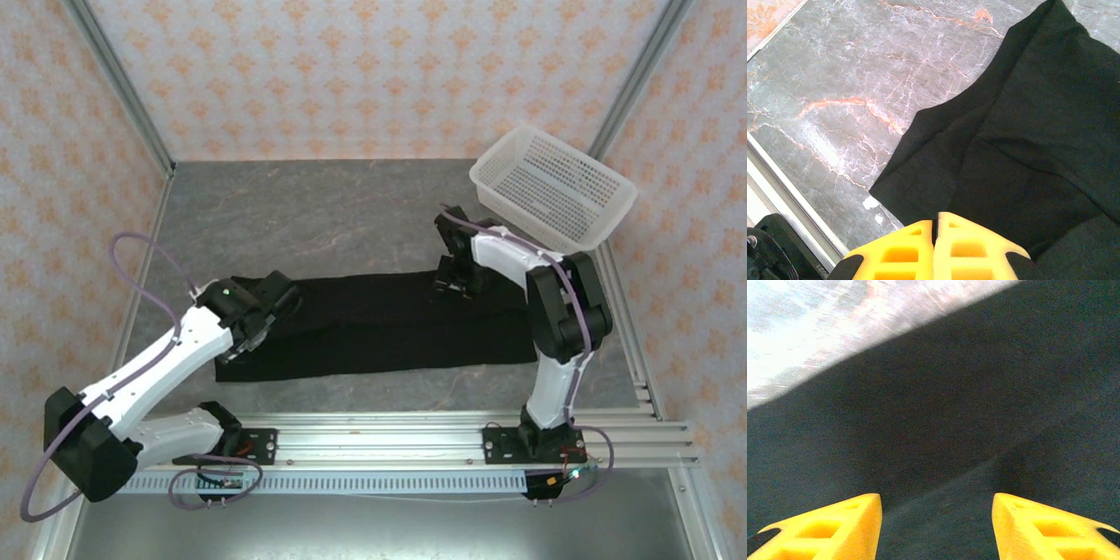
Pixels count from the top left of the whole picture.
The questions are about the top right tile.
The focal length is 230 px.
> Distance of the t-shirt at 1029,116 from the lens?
22.6 cm
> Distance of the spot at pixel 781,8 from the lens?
27.8 cm
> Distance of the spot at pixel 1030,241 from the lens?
21.0 cm
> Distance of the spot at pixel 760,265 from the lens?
22.5 cm
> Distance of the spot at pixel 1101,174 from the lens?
21.3 cm
